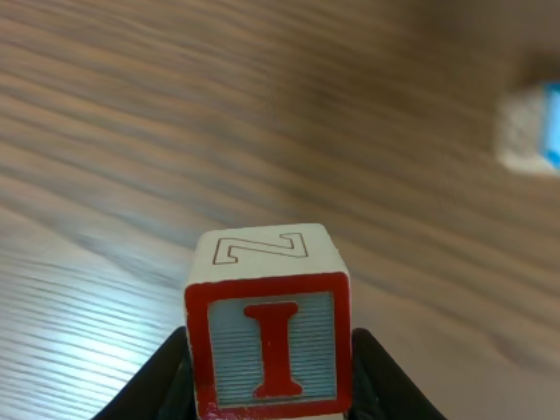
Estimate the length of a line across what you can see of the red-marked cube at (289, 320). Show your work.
Physical span ≈ 3.0 cm
Edges: (187, 329), (349, 316)
Span in the image = √((349 - 187)² + (329 - 316)²) = 163 px
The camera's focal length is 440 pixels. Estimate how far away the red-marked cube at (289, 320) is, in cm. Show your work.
Distance from the camera = focal length × physical span / span in the image = 440 × 3.0 / 163 = 8.1 cm
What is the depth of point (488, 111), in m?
0.20
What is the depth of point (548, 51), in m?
0.20
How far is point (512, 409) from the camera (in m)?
0.20
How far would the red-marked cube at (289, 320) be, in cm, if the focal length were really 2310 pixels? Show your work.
Distance from the camera = focal length × physical span / span in the image = 2310 × 3.0 / 163 = 42.5 cm
